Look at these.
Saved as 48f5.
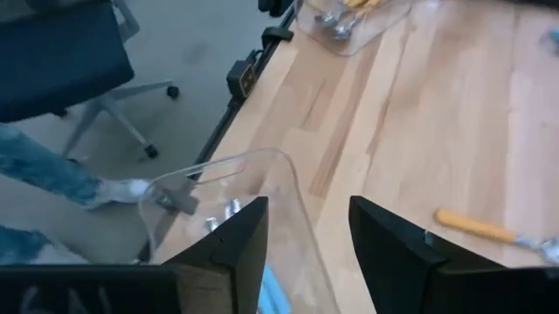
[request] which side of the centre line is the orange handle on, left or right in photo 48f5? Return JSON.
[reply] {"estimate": "right"}
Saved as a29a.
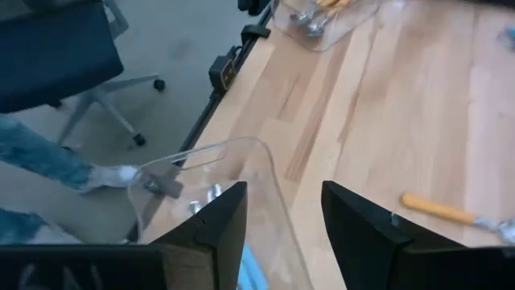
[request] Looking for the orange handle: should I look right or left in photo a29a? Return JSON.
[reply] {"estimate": "right"}
